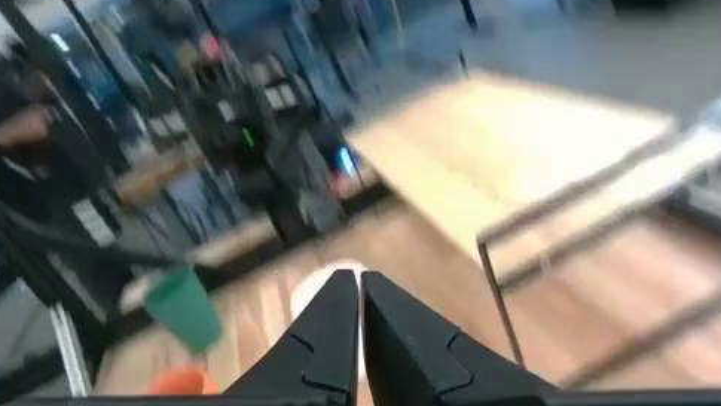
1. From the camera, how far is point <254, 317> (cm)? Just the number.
65.8
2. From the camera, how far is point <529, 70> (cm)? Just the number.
332.0
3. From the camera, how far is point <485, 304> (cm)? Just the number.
51.4
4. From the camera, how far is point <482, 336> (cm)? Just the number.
47.8
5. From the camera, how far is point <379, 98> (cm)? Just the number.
391.9
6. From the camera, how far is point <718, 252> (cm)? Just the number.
45.5
